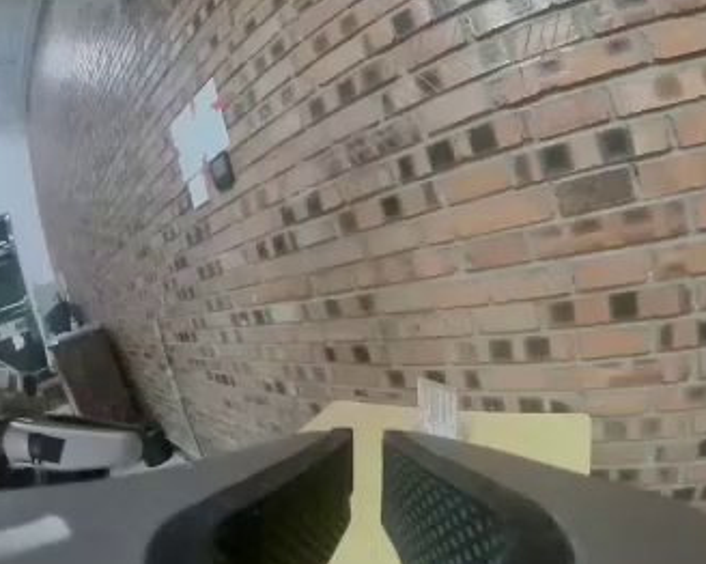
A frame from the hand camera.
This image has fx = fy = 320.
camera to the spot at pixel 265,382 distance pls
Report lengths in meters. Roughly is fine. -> about 1.05m
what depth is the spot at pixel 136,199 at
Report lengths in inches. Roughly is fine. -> about 50in
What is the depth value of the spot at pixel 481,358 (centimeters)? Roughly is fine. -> about 58cm
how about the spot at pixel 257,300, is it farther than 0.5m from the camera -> yes
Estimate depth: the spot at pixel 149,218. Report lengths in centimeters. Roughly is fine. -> about 124cm
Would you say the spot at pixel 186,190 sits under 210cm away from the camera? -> yes
